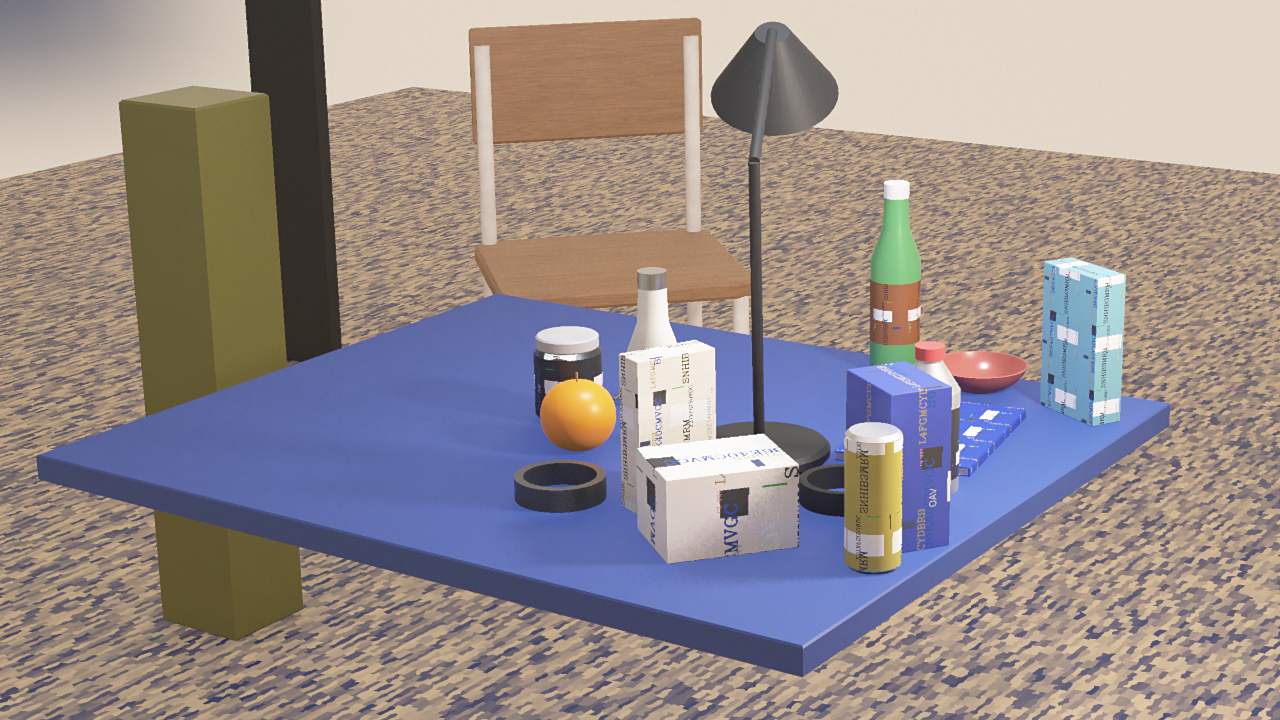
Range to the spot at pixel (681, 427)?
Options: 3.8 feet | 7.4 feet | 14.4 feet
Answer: 7.4 feet
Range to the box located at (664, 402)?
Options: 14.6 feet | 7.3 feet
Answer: 7.3 feet
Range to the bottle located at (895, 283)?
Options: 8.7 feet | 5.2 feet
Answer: 8.7 feet
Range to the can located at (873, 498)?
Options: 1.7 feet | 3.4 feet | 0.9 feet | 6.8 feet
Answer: 6.8 feet
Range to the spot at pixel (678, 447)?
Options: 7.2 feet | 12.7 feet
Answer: 7.2 feet
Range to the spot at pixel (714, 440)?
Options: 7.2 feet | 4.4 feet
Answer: 7.2 feet
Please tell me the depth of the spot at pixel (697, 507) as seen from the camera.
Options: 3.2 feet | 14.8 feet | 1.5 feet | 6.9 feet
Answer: 6.9 feet
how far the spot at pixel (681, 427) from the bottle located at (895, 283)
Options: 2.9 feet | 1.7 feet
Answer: 1.7 feet
